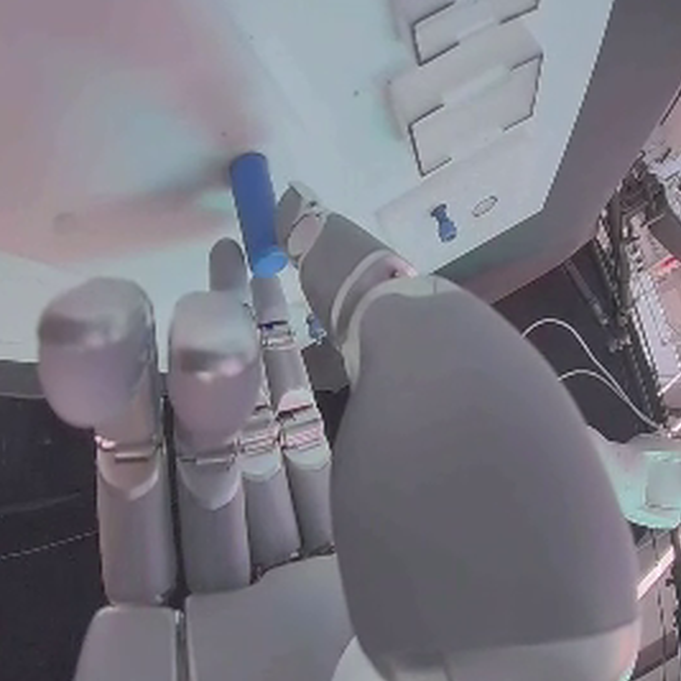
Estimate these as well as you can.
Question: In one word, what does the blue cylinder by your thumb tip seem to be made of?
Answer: Plastic

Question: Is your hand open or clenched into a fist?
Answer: Open, fingers slightly curled

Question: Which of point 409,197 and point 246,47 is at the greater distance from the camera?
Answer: point 409,197

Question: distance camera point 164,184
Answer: about 130 millimeters

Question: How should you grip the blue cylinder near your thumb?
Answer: Pinch its sides gently between thumb and fingertip

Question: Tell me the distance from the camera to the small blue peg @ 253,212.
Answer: about 122 millimeters

